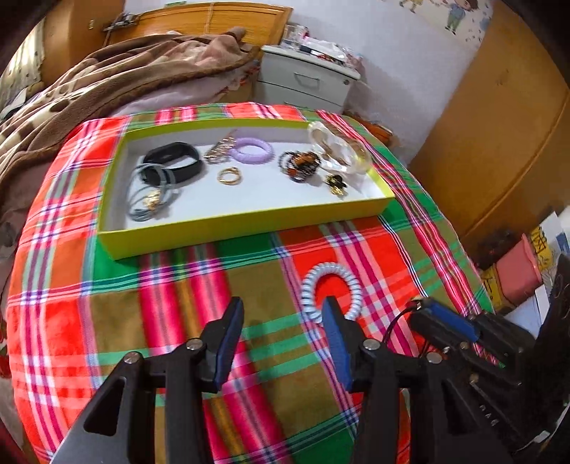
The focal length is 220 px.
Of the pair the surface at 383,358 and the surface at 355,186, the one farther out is the surface at 355,186.
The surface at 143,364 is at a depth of 63 millimeters.
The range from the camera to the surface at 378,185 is 232 millimeters.
